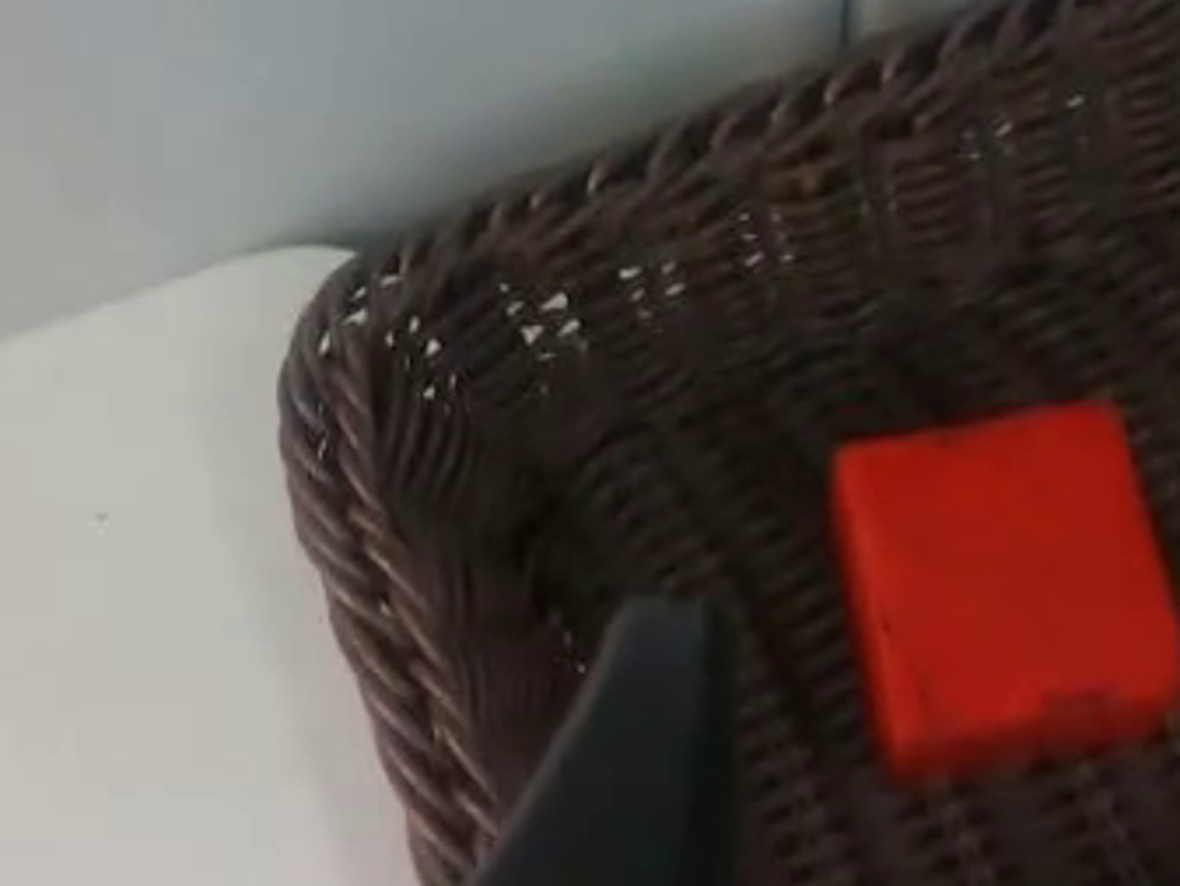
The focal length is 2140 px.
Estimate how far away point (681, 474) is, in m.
0.41
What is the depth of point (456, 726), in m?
0.34
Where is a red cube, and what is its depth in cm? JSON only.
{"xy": [999, 551], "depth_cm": 35.1}
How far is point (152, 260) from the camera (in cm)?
43.6
